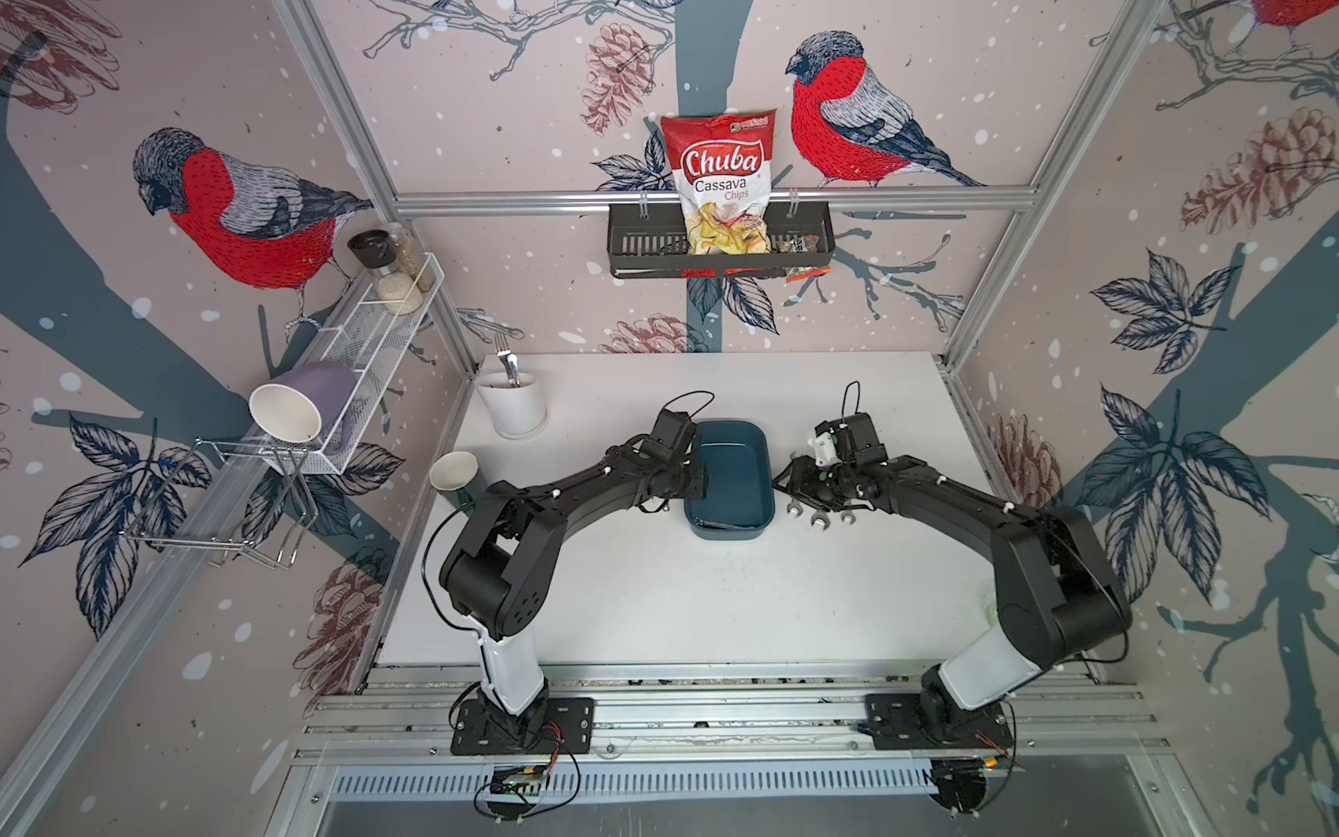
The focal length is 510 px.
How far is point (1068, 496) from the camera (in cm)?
90.6
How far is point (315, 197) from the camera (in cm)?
79.2
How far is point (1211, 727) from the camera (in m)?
0.673
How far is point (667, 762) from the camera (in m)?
0.721
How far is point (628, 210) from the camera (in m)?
0.937
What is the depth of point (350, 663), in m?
0.847
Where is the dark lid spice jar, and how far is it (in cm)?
(375, 248), 79.4 cm
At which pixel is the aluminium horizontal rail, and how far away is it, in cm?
(410, 202), 94.9 cm
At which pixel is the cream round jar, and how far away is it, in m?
(397, 294), 0.848 m
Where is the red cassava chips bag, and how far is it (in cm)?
(722, 164), 81.5 cm
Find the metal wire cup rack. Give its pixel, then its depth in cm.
(228, 496), 59.3 cm
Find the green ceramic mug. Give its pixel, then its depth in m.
(455, 473), 0.958 m
